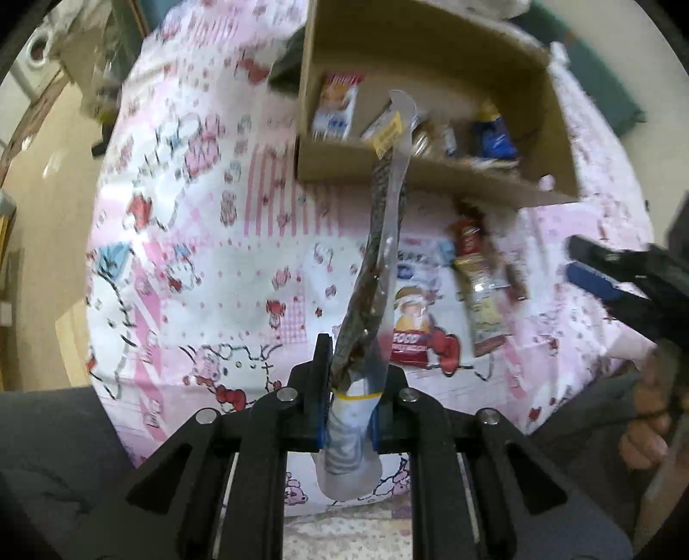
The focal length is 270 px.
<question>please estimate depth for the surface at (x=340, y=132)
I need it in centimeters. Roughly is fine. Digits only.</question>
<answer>23</answer>
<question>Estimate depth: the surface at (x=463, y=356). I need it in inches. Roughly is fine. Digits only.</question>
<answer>9</answer>
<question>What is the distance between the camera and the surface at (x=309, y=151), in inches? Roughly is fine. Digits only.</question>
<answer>7</answer>
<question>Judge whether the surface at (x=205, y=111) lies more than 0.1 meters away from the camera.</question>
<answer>Yes.</answer>
